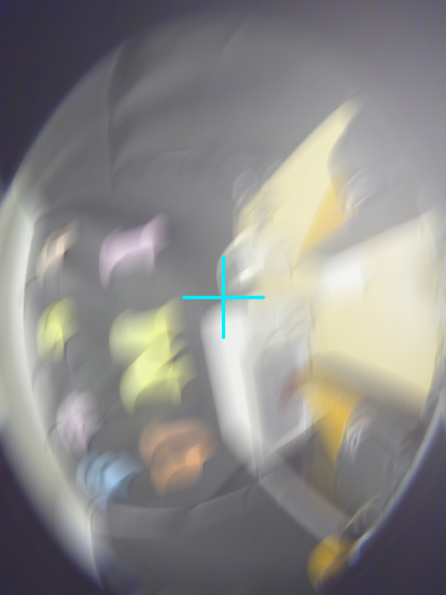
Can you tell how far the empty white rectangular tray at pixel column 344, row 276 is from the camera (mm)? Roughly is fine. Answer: 359
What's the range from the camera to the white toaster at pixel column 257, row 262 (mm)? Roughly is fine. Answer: 486
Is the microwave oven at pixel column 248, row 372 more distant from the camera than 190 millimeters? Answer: Yes.
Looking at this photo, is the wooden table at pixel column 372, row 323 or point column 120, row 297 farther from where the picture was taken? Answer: point column 120, row 297
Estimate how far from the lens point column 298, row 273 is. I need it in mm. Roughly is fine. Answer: 531
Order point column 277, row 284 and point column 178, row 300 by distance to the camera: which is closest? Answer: point column 277, row 284
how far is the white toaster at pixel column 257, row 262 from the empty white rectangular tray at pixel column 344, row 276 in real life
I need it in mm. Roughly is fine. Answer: 243
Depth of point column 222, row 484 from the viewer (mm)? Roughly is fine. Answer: 701
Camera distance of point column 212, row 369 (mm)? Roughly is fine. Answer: 828
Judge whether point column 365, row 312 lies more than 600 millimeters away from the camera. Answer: No.
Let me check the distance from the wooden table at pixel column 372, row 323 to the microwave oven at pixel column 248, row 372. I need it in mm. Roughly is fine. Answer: 331
